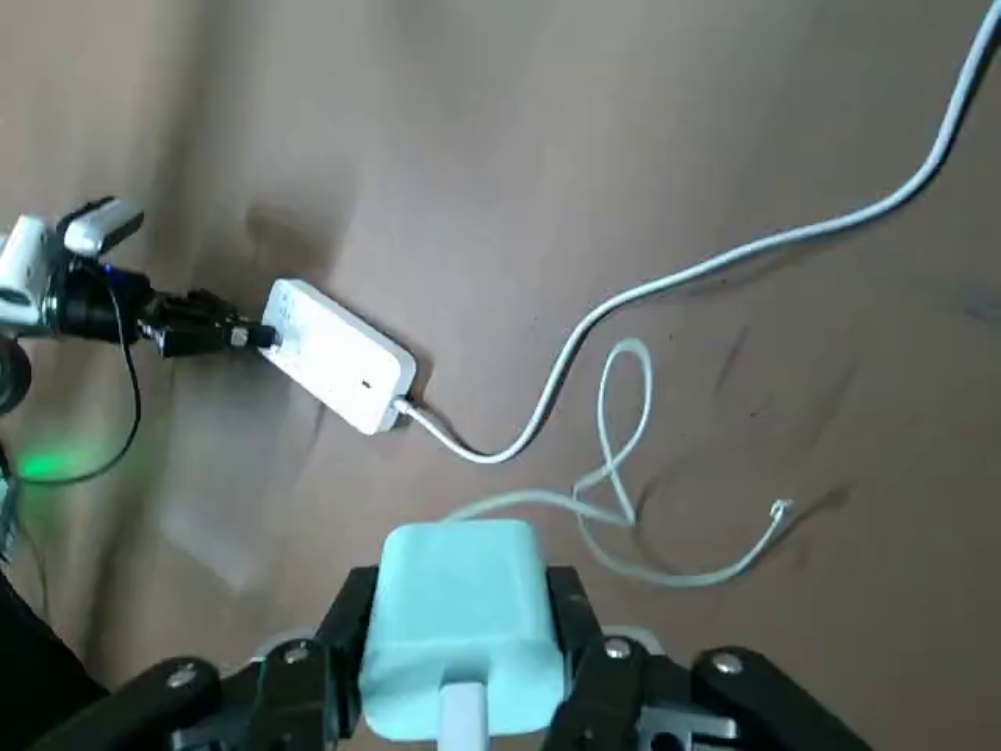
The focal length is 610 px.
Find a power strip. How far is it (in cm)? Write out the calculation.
Location: (329, 351)
Opposite edges: (308, 391), (359, 317)
Span in pixels = sqrt((359 - 308)^2 + (391 - 317)^2) = 90 px
Real span: about 9.4 cm
Depth = focal length * real span / span in pixels = 610 * 9.4 / 90 = 63.7 cm
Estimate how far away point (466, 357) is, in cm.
56.2
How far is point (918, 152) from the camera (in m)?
0.389
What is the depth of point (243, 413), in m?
0.711
